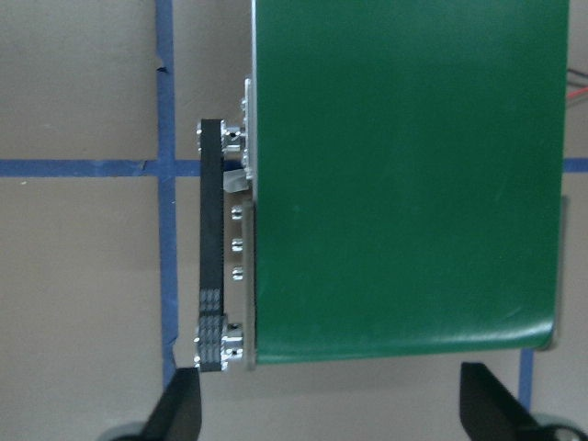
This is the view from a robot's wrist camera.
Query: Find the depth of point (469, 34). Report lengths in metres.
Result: 0.193 m
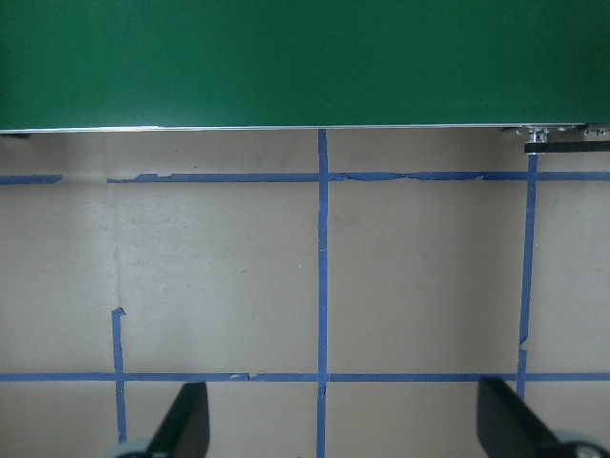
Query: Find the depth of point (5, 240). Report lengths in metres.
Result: 0.515 m
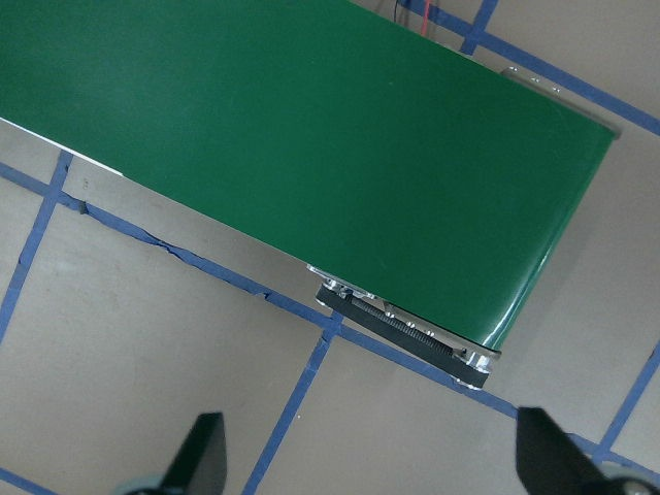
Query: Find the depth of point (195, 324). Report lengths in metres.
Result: 0.375 m
